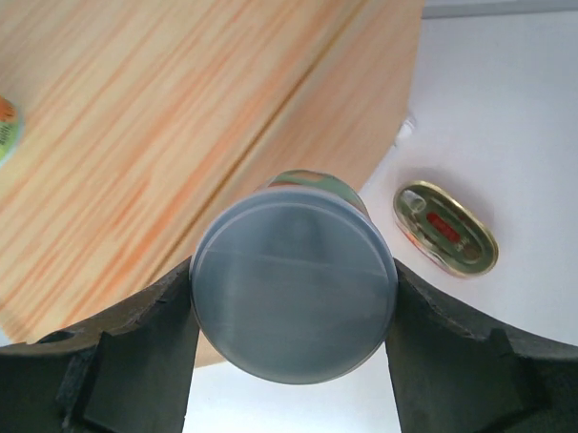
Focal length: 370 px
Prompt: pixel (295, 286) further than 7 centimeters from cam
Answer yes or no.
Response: Yes

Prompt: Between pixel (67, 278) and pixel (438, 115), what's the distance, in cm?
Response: Approx. 51 centimeters

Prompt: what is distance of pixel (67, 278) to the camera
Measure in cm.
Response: Approx. 24 centimeters

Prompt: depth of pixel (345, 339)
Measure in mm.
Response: Approx. 117 millimeters

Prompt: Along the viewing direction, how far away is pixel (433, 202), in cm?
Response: Approx. 47 centimeters

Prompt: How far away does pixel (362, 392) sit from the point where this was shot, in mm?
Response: Approx. 470 millimeters

